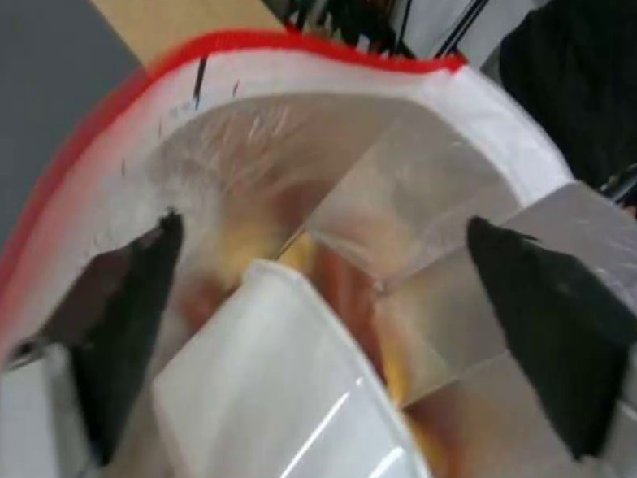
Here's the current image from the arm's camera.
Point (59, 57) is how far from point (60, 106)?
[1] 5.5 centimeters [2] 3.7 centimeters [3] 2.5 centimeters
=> 1
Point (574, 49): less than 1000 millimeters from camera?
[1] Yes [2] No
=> 1
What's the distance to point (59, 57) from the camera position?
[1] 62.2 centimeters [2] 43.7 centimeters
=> 2
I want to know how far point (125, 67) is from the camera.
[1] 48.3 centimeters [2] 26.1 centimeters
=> 1
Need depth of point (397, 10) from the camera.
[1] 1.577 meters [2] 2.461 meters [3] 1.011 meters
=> 2
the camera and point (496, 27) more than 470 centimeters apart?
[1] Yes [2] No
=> 2
